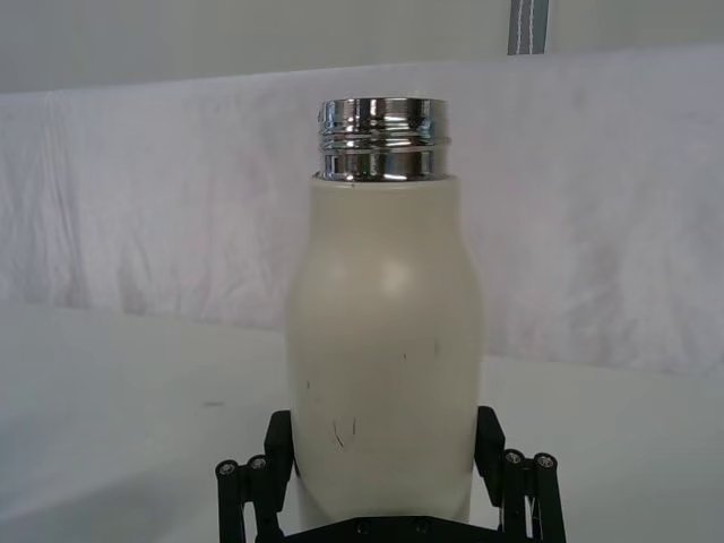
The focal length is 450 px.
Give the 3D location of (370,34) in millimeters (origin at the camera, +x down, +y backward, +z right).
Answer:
(-382, -692, 6)

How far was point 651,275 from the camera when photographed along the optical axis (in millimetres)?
465

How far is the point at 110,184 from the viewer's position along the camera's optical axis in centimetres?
63.0

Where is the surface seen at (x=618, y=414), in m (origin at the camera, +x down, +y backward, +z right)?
(0.111, -0.361, 0.206)

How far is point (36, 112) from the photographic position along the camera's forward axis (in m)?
0.636

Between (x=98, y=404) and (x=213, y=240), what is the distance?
267mm

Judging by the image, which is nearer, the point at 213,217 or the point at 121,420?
the point at 121,420

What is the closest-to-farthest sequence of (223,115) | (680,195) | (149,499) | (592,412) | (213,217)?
(149,499) → (592,412) → (680,195) → (223,115) → (213,217)

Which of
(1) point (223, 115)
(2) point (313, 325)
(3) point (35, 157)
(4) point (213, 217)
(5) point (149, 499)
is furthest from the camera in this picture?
(3) point (35, 157)

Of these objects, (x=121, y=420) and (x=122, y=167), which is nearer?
(x=121, y=420)

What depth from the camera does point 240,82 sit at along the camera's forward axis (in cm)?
53.9

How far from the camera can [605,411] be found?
367 mm

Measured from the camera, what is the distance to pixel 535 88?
45.1cm

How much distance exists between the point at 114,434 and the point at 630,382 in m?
0.452

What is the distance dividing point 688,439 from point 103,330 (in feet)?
2.086

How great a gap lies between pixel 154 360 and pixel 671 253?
559mm

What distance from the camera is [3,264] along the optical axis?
2.397ft

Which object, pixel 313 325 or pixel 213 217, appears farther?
pixel 213 217

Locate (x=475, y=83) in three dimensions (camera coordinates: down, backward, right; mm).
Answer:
(-205, -465, 114)

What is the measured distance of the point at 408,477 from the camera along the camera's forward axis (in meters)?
0.139

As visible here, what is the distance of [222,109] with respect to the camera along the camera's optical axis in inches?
21.69

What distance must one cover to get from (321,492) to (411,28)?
70.0 cm

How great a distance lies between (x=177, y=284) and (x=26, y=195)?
28.7 centimetres
